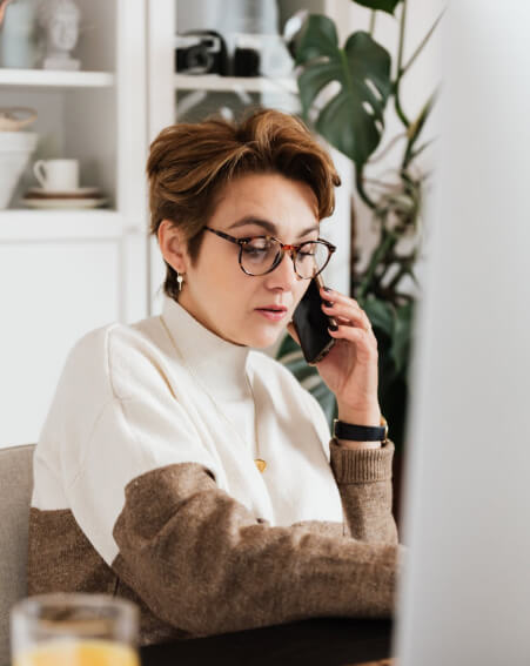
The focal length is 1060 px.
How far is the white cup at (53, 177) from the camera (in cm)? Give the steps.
Opposite edges: (33, 175), (79, 175)
Real size ≈ 11.7 cm
Size in the image = 79 − 33 = 46 px
Distance from the camera = focal length × real size ÷ size in the image = 1060 × 11.7 ÷ 46 = 269.6 cm
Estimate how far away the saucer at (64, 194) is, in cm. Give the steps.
Opposite edges: (24, 193), (103, 193)
Real size ≈ 20.1 cm
Size in the image = 103 − 24 = 79 px
Distance from the camera = focal length × real size ÷ size in the image = 1060 × 20.1 ÷ 79 = 269.7 cm
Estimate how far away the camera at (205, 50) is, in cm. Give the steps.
Opposite edges: (174, 54), (228, 54)
Real size ≈ 14.2 cm
Size in the image = 228 − 174 = 54 px
Distance from the camera = focal length × real size ÷ size in the image = 1060 × 14.2 ÷ 54 = 278.7 cm
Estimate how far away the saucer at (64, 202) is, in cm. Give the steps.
Opposite edges: (21, 203), (107, 203)
Real size ≈ 21.6 cm
Size in the image = 107 − 21 = 86 px
Distance from the camera = focal length × real size ÷ size in the image = 1060 × 21.6 ÷ 86 = 266.2 cm
